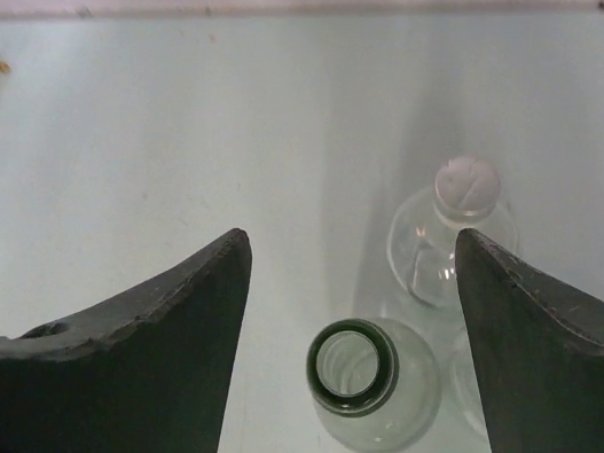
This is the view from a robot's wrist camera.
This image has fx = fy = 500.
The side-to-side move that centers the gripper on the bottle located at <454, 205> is 5 cm to the right.
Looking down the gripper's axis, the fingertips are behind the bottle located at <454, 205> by 7 cm.
